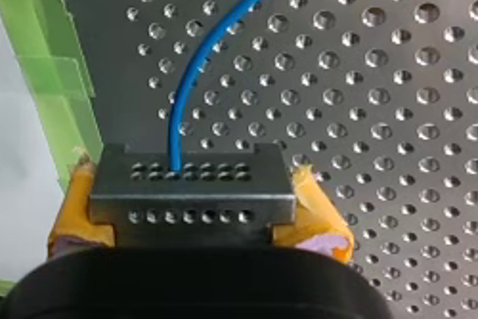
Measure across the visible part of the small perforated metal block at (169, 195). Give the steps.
Actual span: about 4.0 cm
Edges: (90, 196), (293, 194)
Apparent span = sqrt((293 - 90)^2 + (196 - 194)^2) = 203 px
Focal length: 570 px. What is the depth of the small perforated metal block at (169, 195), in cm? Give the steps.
Depth = focal length * actual span / apparent span = 570 * 4.0 / 203 = 11.2 cm
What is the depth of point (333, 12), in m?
0.246
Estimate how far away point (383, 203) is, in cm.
29.9
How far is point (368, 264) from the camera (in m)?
0.329
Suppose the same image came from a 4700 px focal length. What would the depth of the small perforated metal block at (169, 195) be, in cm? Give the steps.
Depth = focal length * actual span / apparent span = 4700 * 4.0 / 203 = 92.6 cm
